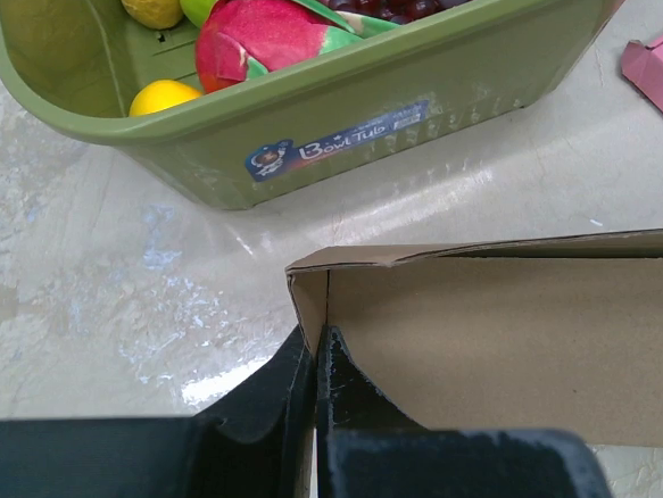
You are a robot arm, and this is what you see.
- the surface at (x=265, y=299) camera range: 34.3 cm
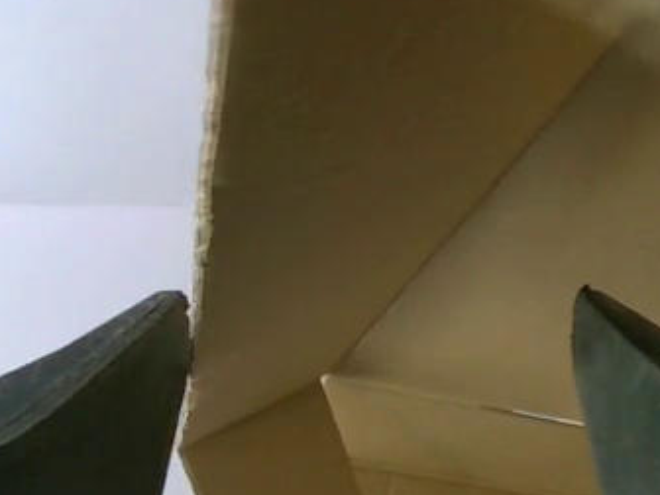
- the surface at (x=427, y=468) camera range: 33.6 cm
